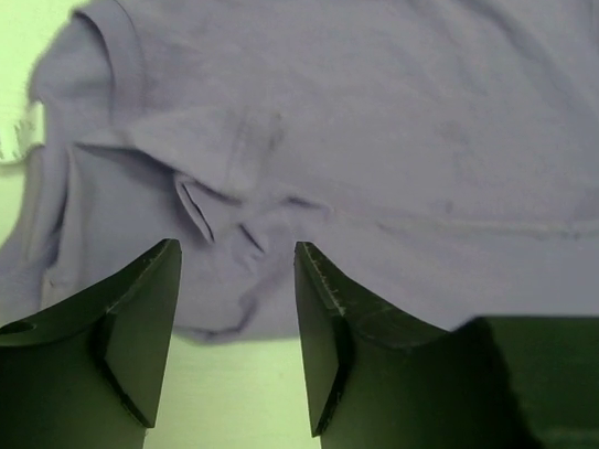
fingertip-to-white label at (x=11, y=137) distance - 178 millimeters
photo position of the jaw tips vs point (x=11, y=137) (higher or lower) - lower
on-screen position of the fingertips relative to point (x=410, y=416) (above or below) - above
